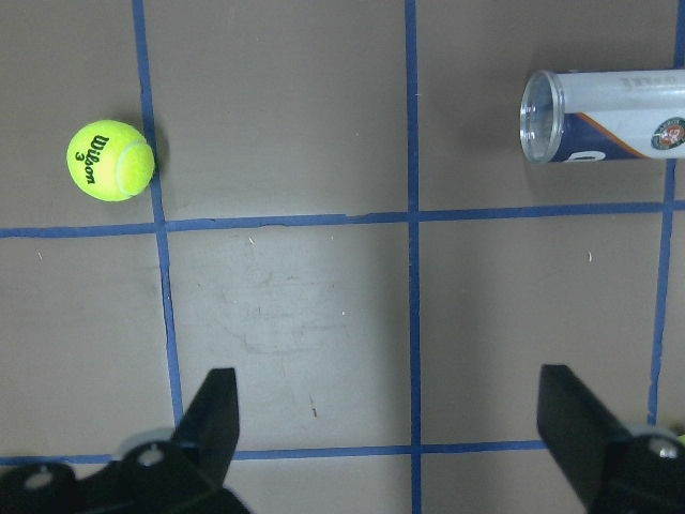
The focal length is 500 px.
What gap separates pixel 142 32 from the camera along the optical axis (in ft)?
1.435

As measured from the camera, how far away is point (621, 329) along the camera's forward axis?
0.487 metres

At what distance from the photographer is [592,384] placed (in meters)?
0.497

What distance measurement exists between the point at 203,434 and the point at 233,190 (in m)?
0.372

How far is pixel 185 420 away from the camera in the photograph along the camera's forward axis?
11.4 cm

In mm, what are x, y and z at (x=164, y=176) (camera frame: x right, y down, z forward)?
(-172, -73, 459)

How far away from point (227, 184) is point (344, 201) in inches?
4.27

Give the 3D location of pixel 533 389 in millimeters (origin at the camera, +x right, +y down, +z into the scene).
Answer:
(181, 133, 498)

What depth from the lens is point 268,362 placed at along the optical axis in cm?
49.2

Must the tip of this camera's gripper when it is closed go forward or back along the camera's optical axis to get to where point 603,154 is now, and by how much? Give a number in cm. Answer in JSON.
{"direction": "forward", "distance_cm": 24.0}

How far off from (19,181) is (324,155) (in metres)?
0.282

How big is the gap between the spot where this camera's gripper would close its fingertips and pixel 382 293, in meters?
0.321

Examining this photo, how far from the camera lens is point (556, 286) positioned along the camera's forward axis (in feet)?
1.573

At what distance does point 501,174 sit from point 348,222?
14.8 centimetres

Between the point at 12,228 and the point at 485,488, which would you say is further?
the point at 485,488

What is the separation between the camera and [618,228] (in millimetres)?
470

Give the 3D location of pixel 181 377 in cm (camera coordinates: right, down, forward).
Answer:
(-16.8, 12.1, 49.4)

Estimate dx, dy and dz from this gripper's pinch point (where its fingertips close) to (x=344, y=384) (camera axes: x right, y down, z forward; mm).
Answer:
(-19, 90, 337)

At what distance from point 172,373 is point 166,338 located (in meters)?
0.036

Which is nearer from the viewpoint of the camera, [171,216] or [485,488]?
[171,216]

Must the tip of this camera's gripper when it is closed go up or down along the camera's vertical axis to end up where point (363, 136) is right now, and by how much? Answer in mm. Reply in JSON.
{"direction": "up", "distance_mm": 146}

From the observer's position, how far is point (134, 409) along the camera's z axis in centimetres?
50.0

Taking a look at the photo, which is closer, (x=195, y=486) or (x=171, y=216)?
(x=195, y=486)

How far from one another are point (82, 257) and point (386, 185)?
11.57 inches

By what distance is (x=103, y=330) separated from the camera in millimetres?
485

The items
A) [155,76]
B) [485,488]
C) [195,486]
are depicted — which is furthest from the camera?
[485,488]

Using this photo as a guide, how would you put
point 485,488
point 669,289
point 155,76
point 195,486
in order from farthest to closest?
point 485,488 > point 669,289 > point 155,76 > point 195,486
